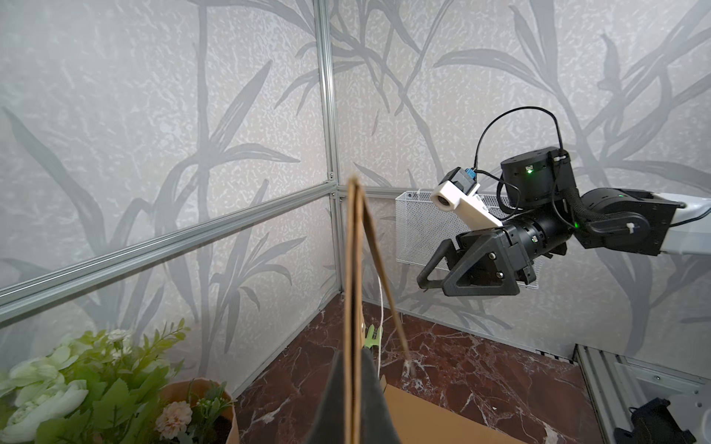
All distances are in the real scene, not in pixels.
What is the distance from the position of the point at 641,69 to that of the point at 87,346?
986 mm

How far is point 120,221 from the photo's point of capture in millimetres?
406

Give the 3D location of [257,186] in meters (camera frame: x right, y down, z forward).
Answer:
(-0.246, -0.081, 0.633)

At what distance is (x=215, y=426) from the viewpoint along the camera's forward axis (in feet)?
1.283

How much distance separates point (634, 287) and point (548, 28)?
581 millimetres

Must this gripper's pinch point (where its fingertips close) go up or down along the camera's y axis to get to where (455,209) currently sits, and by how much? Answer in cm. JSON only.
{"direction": "up", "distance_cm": 6.5}

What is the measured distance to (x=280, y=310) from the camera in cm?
75.0

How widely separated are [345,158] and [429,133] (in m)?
0.292

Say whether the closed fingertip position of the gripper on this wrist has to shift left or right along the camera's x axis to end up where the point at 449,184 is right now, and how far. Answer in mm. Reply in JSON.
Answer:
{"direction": "right", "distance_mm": 120}

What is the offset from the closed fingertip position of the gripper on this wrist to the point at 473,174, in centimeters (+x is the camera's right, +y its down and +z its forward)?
(16.0, -10.8, 23.8)

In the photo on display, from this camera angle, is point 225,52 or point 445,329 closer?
point 225,52

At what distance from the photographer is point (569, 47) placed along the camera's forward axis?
1.710 ft

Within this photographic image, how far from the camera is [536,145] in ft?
1.951

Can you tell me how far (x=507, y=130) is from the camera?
2.018 feet

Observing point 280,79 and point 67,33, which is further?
point 280,79

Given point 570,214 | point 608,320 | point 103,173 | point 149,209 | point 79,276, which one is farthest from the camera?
point 608,320

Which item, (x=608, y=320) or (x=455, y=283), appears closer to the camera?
(x=455, y=283)

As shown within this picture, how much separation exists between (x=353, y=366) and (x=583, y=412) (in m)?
0.714

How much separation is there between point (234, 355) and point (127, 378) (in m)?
0.345

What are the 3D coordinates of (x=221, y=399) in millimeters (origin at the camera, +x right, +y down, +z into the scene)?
(-205, 260, 385)

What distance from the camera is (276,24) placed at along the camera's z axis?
63.1 cm

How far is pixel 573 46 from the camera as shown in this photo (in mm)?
518

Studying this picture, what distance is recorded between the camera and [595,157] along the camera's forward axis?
549 millimetres

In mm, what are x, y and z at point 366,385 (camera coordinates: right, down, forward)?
(4, 46, 75)

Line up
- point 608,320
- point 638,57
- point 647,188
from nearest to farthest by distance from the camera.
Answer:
point 638,57 → point 647,188 → point 608,320

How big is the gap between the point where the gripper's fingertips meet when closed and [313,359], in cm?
65.8

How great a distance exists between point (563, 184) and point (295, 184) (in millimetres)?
624
